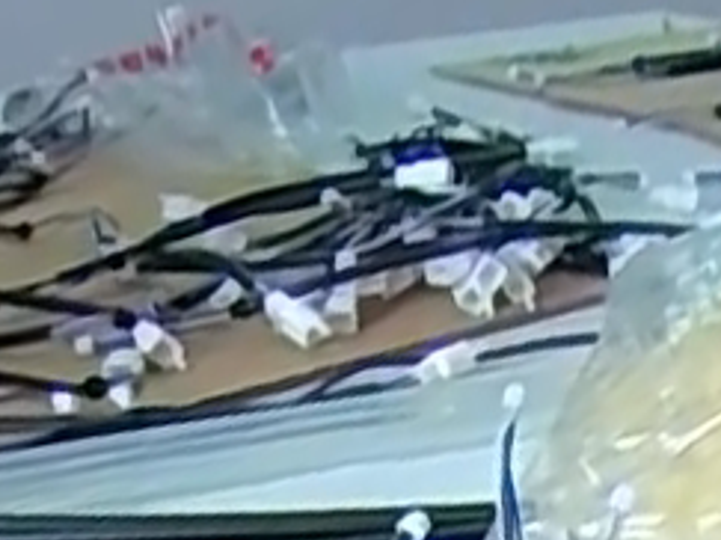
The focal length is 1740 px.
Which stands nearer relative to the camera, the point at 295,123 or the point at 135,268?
the point at 135,268

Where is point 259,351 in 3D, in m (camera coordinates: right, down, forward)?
(-0.049, 0.040, 0.858)

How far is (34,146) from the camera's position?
1.379 meters

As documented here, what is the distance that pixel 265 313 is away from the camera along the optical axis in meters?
0.864

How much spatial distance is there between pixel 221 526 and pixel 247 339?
21.9cm

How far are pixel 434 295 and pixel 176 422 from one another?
218 mm

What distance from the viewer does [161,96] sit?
1.383m

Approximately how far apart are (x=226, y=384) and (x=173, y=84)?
0.651 metres

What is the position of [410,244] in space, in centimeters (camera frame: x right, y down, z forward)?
(2.7, -1.3, 91.8)

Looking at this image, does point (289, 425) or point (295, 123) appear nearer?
point (289, 425)

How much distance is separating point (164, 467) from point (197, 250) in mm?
286

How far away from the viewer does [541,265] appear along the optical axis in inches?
37.02

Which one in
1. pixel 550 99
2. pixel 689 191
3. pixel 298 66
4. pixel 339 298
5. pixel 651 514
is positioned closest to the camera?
pixel 651 514

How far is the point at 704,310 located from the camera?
2.059 ft

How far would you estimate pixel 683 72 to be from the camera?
66.46 inches

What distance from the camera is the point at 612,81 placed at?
166.3 centimetres

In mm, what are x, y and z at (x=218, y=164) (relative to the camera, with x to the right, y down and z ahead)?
(-110, -82, 1377)

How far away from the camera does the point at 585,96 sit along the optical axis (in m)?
1.663

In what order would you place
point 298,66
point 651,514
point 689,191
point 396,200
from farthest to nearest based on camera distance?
point 298,66
point 689,191
point 396,200
point 651,514

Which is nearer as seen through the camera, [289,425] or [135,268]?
[289,425]

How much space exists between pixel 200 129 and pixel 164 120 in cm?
3.6

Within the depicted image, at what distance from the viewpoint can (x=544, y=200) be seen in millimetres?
938

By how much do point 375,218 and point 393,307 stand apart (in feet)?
0.307
